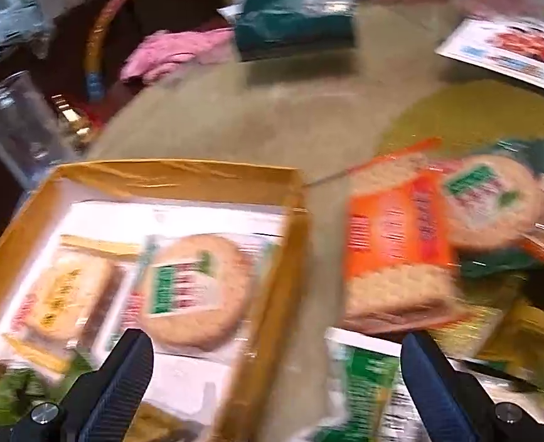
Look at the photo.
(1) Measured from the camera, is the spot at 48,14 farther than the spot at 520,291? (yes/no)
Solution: yes
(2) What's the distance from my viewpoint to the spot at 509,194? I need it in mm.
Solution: 190 millimetres
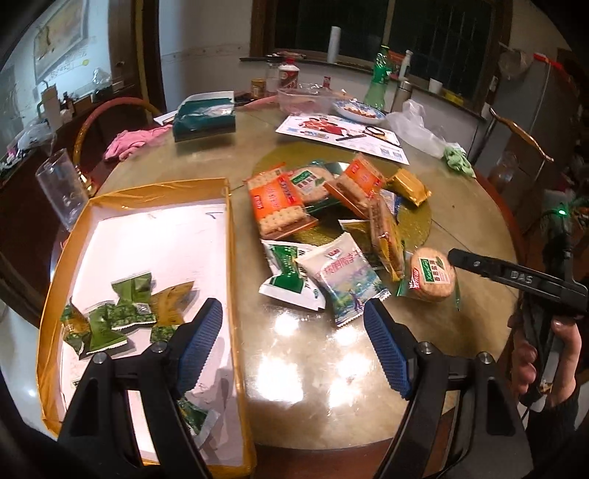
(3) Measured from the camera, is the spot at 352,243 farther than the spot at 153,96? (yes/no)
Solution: no
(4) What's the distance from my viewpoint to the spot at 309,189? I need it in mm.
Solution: 296 millimetres
